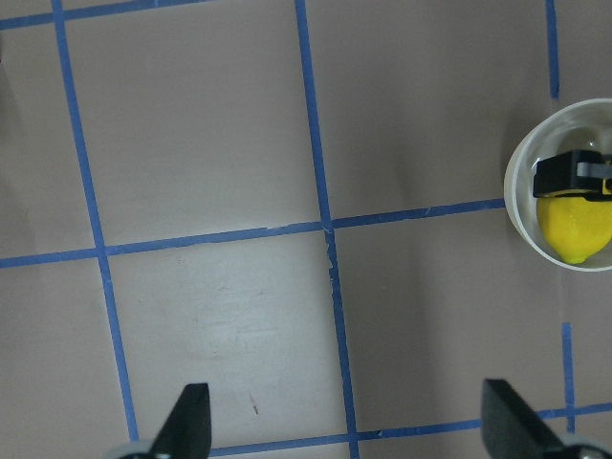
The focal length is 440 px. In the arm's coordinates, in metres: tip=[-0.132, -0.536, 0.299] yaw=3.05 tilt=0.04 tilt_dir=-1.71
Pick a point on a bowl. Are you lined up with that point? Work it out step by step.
Bowl: pixel (579, 126)
Going straight down, the gripper lands at: (322, 263)
Offset right in the image ≈ 0.257 m
Offset up in the image ≈ 0.134 m
Image right, in the arm's axes = (cos(yaw), sin(yaw)) = (cos(3.05), sin(3.05)) = (-0.996, 0.091)
Image up, in the arm's axes = (-sin(yaw), cos(yaw)) = (-0.091, -0.996)
Move = offset right × image right + offset up × image up = 0.257 × (-0.996, 0.091) + 0.134 × (-0.091, -0.996) = (-0.268, -0.110) m
Goal = tip + move = (-0.132, -0.536) + (-0.268, -0.110) = (-0.400, -0.646) m
Distance to move = √((-0.268)² + (-0.110)²) = 0.290 m
Lined up (within 0.02 m)? 0.290 ≥ 0.02, so no
